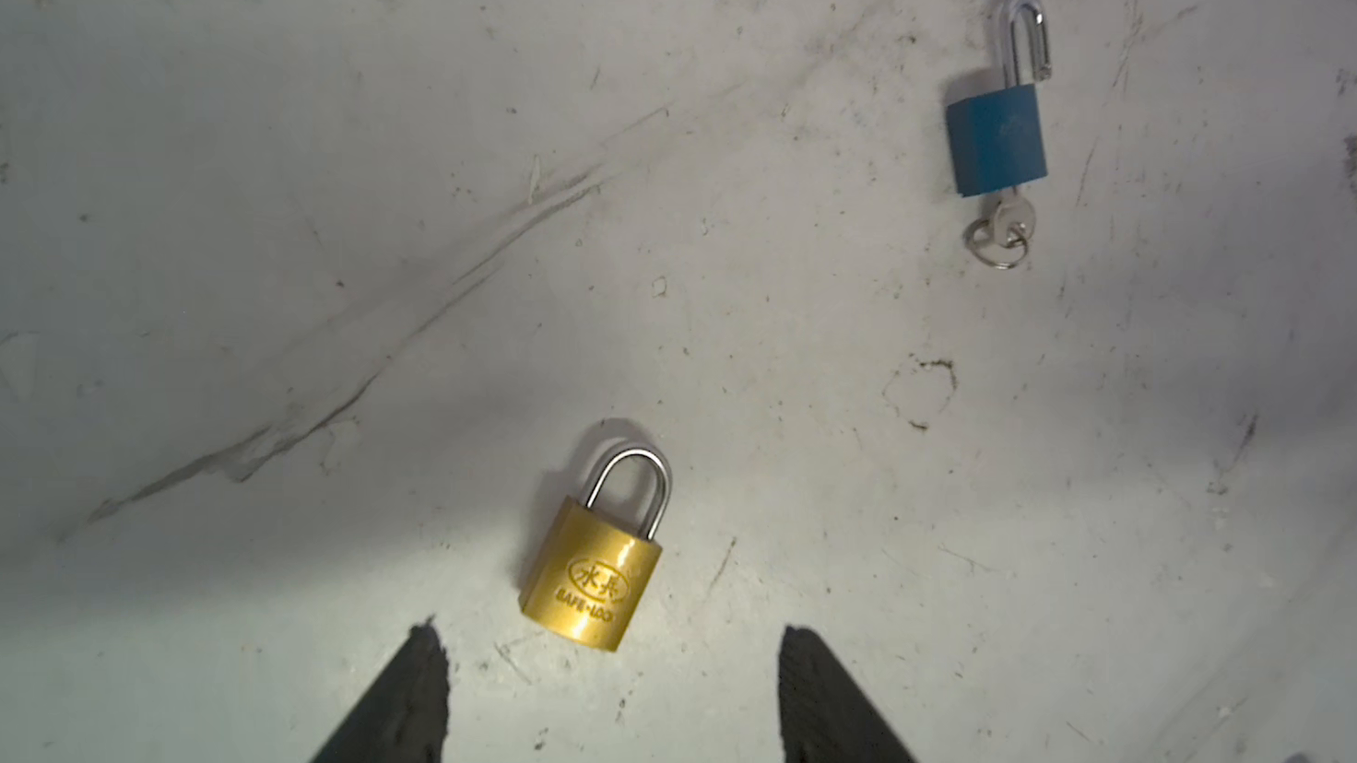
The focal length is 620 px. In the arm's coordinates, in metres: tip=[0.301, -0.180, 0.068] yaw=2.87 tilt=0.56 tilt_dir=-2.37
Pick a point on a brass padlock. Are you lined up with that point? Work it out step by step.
Brass padlock: at (594, 582)
Where the gripper would land: (556, 566)
Gap right in the picture ~ 0.008 m
Gap up in the picture ~ -0.004 m
Picture right, in the arm's axes = (cos(yaw), sin(yaw)) = (cos(2.87), sin(2.87)) = (-0.963, 0.268)
Picture up, in the arm's axes = (-sin(yaw), cos(yaw)) = (-0.268, -0.963)
Move = gap right * picture right + gap up * picture up = 0.008 * (-0.963, 0.268) + (-0.004) * (-0.268, -0.963) = (-0.007, 0.006) m
New position = tip + move = (0.301, -0.180) + (-0.007, 0.006) = (0.294, -0.174) m
Distance to move = sqrt((-0.007)**2 + 0.006**2) = 0.009 m
Lined up (within 0.02 m)? 0.009 < 0.02, so yes
